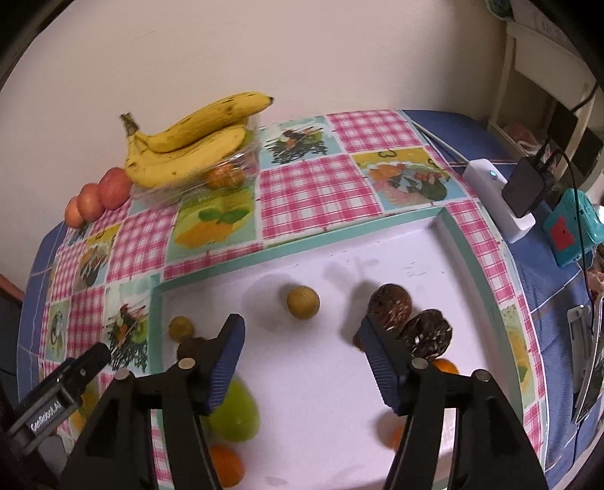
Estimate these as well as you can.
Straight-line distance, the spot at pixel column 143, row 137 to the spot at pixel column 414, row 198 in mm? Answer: 358
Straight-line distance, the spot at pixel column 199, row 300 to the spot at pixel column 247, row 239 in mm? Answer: 80
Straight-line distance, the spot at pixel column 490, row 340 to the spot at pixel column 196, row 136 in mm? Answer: 398
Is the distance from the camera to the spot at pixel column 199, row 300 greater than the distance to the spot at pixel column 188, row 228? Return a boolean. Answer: false
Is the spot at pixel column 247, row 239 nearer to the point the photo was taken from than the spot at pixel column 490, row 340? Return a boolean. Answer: false
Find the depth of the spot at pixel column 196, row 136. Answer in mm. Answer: 251
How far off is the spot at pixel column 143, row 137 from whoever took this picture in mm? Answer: 233
